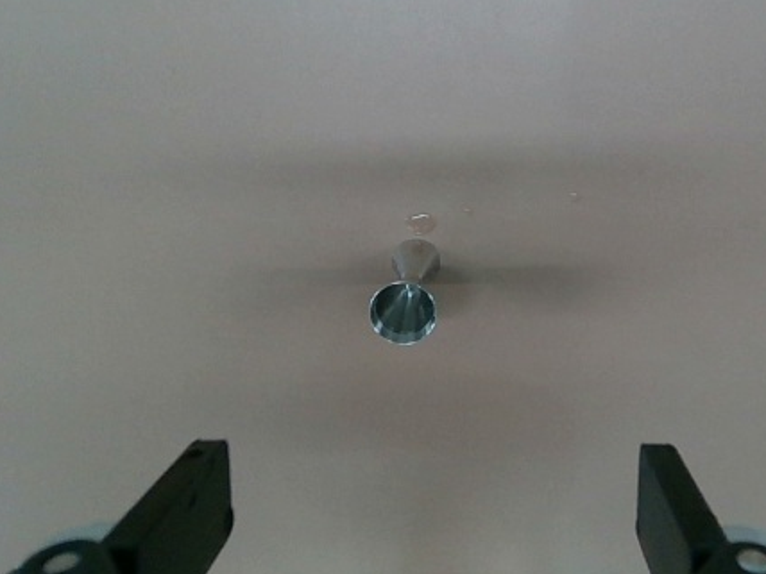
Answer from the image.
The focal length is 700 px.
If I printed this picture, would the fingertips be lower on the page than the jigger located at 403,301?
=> Yes.
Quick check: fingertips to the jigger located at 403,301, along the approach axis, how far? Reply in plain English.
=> Depth-wise, along the approach, the jigger located at 403,301 lies in front of the fingers by 33.5 cm.
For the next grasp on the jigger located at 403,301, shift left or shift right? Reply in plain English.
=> Compared with the jaws, the jigger located at 403,301 is off to the left.
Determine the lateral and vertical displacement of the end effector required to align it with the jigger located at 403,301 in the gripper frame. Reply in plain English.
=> To center the jigger located at 403,301 on the tool axis, the gripper moves 4.7 cm left and 4.6 cm down.
